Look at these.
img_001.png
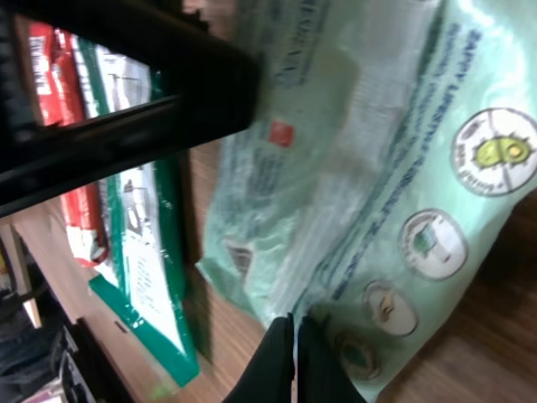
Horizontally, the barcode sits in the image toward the left.
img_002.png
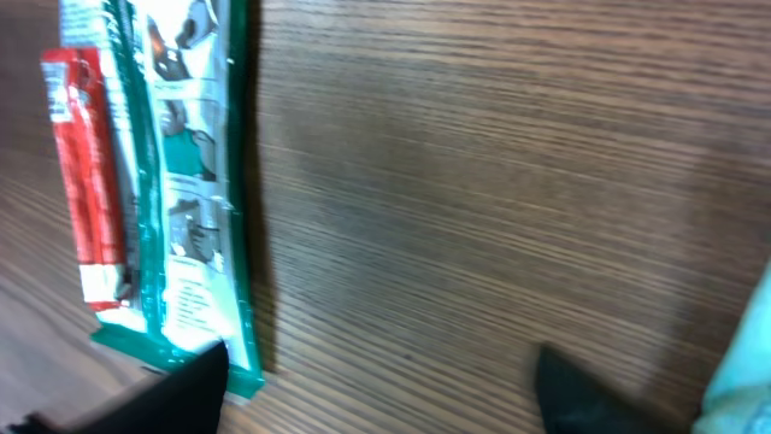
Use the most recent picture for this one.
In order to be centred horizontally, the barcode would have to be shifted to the right.
